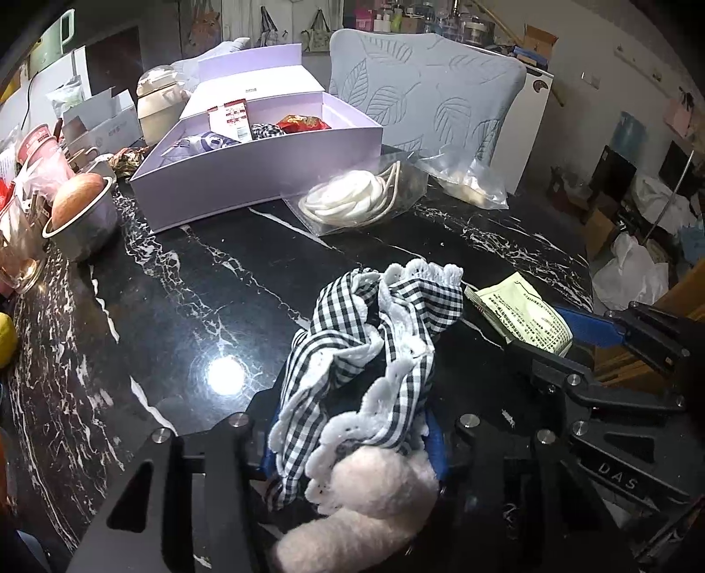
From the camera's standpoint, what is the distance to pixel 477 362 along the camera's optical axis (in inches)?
5.27

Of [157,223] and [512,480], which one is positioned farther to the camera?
[157,223]

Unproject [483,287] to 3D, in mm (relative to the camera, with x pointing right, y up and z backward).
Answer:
(89, 7, -166)

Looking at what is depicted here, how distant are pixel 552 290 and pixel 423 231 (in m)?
0.116

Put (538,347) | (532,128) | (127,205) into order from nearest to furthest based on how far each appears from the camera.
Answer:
(538,347) → (127,205) → (532,128)

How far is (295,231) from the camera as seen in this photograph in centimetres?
19.3

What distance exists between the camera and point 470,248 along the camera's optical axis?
19.0 cm

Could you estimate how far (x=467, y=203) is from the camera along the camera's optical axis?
0.230 m

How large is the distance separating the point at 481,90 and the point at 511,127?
1033 mm

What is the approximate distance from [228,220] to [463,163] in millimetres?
213

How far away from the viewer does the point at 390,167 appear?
19.4 centimetres

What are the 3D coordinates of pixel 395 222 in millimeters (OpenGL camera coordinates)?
(35, 59, -204)

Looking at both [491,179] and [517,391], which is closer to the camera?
[517,391]

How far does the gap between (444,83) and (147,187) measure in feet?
1.826

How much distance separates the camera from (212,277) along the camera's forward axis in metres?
0.164

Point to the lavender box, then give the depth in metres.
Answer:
[265, 185], 0.205 metres

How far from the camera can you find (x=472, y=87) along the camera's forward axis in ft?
1.231

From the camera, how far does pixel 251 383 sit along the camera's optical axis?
0.123 m
